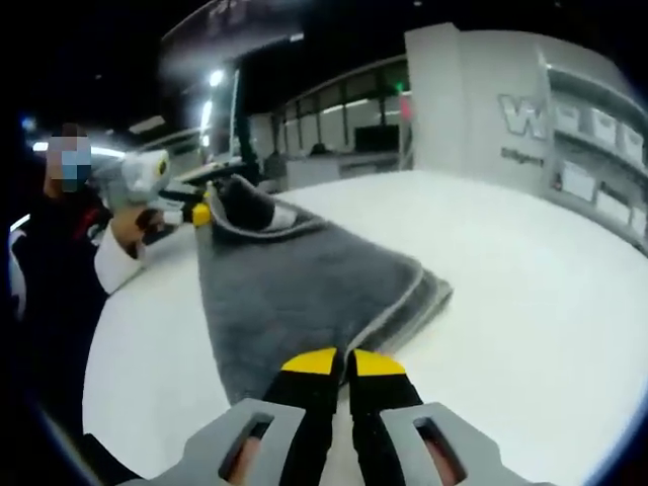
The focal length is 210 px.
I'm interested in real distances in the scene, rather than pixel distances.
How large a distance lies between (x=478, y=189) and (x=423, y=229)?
0.47m

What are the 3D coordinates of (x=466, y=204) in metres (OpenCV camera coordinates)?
(0.309, -0.117, 0.442)

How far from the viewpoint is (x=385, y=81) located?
2.77 meters

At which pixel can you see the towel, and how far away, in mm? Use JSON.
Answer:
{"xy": [294, 294], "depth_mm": 165}

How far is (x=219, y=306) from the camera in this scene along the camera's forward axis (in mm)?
158

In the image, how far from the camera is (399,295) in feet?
0.48

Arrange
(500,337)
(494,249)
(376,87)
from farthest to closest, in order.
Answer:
(376,87), (494,249), (500,337)

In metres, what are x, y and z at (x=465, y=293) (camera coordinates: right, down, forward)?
(0.124, 0.040, 0.181)

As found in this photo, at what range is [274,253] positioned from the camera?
0.22 meters

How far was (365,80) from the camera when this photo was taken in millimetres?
3009

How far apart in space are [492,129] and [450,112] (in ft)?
1.74

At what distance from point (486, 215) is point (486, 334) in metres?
0.34

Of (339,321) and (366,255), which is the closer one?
(339,321)

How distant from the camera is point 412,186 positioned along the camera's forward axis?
0.61m

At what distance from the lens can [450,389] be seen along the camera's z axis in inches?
4.03

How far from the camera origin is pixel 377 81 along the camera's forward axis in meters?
2.87

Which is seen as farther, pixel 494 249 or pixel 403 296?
pixel 494 249

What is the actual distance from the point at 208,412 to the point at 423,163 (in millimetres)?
2824
